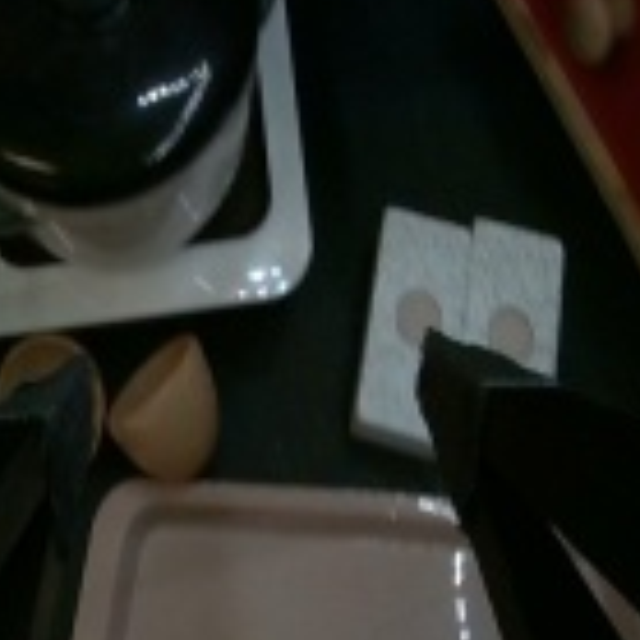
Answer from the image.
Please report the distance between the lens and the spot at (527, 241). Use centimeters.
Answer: Roughly 31.0 cm.
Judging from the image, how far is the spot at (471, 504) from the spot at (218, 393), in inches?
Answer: Roughly 7.0 in.
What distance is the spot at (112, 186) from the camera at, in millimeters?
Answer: Roughly 222 mm.
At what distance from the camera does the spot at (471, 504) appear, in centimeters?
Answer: Roughly 13.2 cm.
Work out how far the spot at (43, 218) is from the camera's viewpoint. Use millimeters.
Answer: Roughly 234 mm.
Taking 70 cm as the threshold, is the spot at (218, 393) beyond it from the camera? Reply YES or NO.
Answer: NO.
